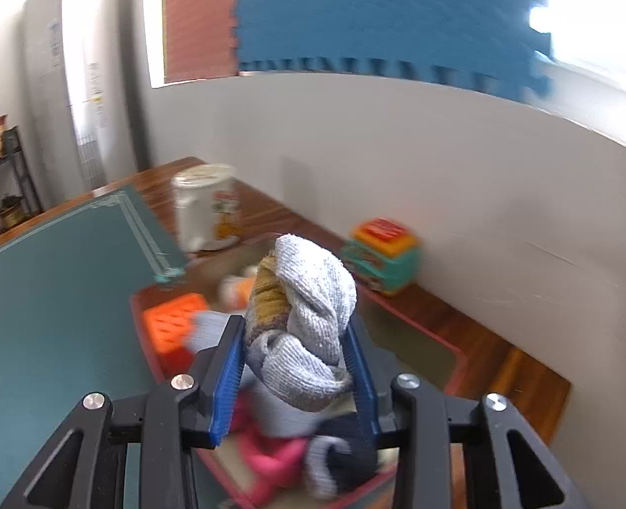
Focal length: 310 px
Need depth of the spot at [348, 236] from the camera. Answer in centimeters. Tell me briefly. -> 42.6 cm or so.
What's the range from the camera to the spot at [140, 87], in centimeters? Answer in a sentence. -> It's roughly 113.2 cm from the lens.
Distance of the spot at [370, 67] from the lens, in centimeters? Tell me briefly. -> Roughly 31.9 cm.
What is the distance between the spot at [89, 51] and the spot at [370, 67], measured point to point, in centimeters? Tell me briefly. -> 130.1 cm or so.
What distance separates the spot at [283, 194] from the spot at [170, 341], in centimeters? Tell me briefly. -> Estimated: 35.3 cm.
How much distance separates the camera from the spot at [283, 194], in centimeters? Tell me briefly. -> About 51.7 cm.
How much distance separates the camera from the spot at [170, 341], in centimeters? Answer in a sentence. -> I'd say 21.5 cm.
